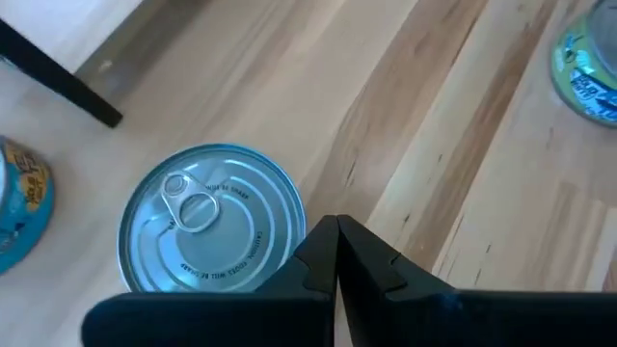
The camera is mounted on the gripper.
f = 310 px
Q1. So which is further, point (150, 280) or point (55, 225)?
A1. point (55, 225)

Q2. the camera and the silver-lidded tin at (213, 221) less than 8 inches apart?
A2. Yes.

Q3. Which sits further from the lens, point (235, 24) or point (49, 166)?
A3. point (235, 24)

